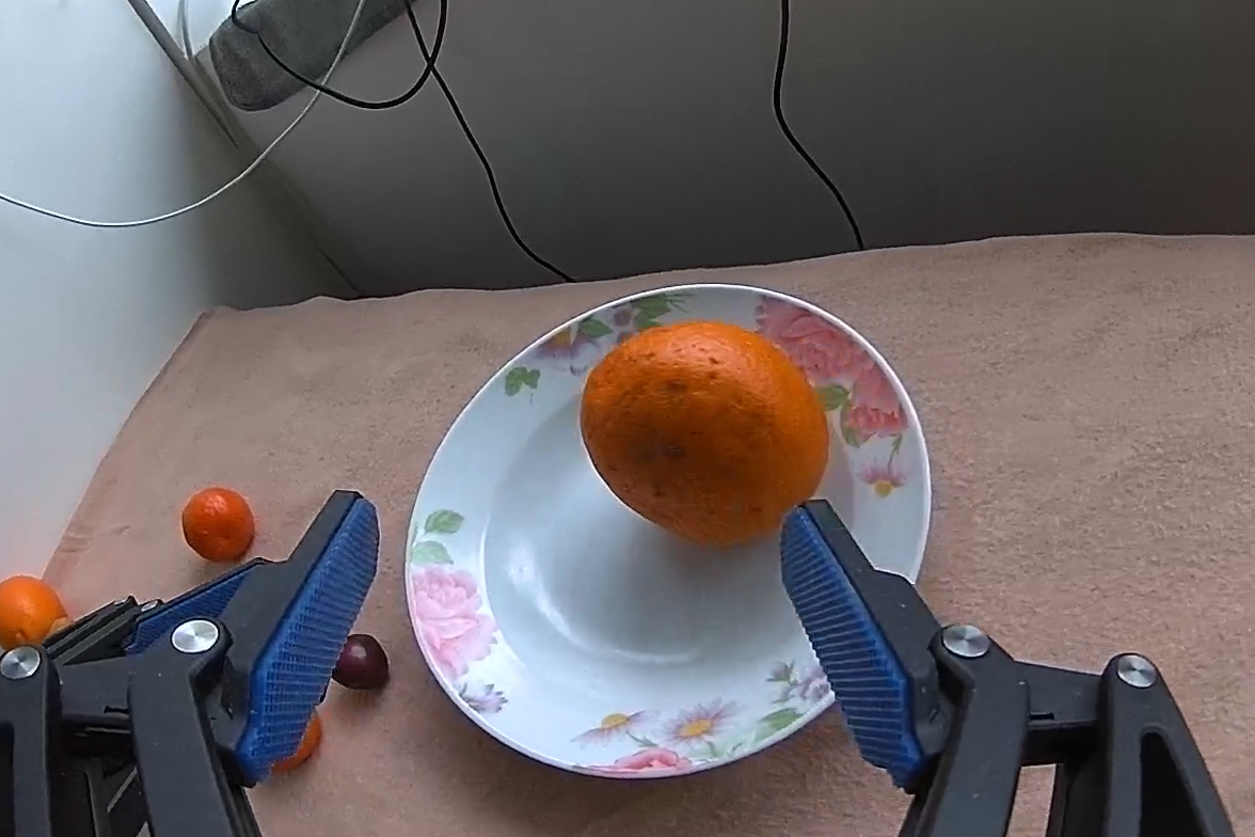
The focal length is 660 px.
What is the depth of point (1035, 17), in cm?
26.2
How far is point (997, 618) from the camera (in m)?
0.152
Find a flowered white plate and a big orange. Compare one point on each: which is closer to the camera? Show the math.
Flowered white plate: pixel (608, 645), depth ~ 19.7 cm
Big orange: pixel (703, 427), depth ~ 16.8 cm
Depths: 16.8 < 19.7
Answer: big orange
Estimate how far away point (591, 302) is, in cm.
32.3
